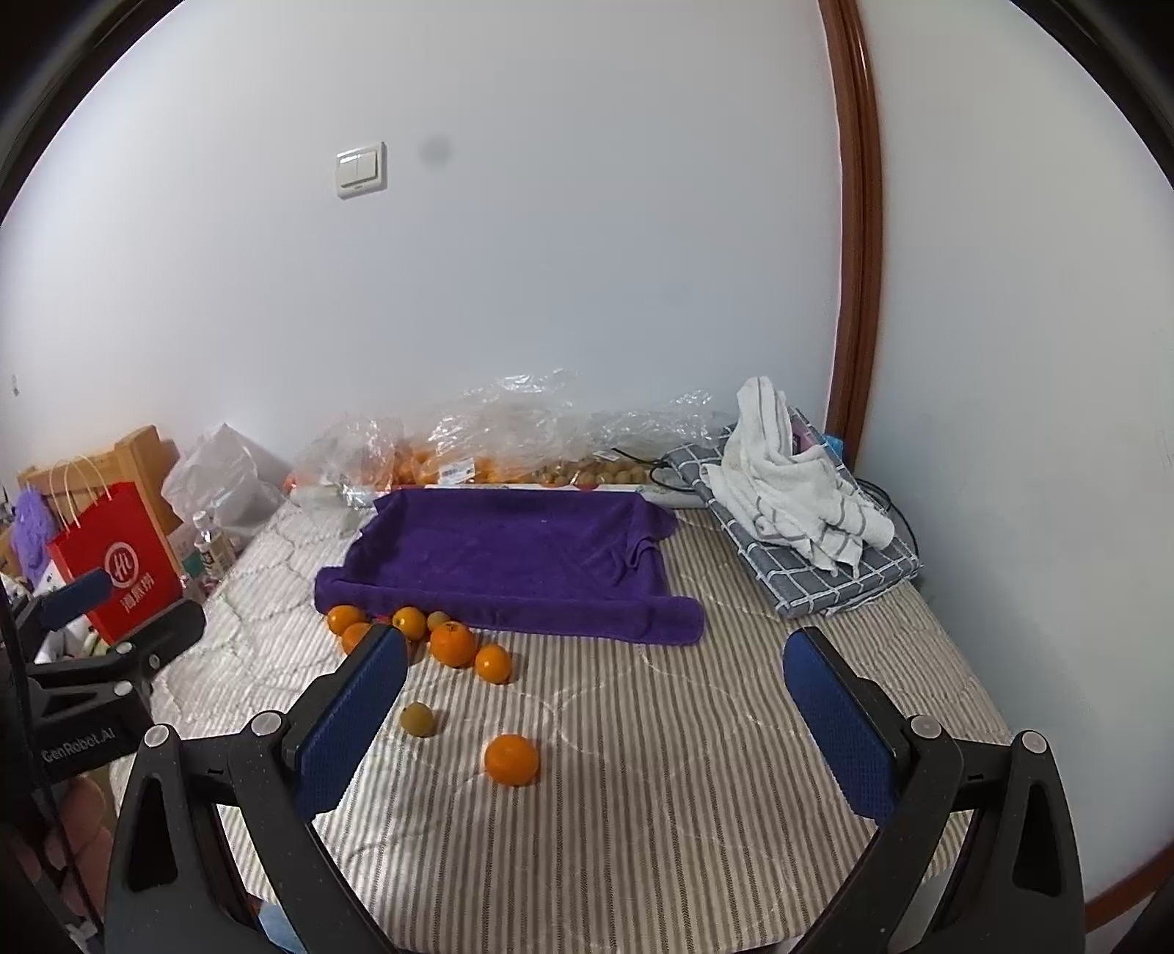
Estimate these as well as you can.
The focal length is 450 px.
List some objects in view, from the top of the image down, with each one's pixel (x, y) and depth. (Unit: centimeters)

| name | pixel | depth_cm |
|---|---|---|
| white light switch | [362, 170] | 49.7 |
| clear plastic bag | [527, 430] | 66.0 |
| clear plastic bag | [356, 459] | 61.9 |
| white plastic bag | [219, 476] | 57.8 |
| white towel | [800, 501] | 46.8 |
| clear plastic bottle | [217, 555] | 54.3 |
| purple towel | [543, 561] | 50.4 |
| gray checkered cushion | [797, 588] | 42.0 |
| orange fruit | [339, 618] | 38.8 |
| orange fruit | [410, 621] | 39.0 |
| orange fruit | [452, 643] | 36.6 |
| orange fruit | [492, 663] | 35.6 |
| orange fruit | [509, 759] | 27.0 |

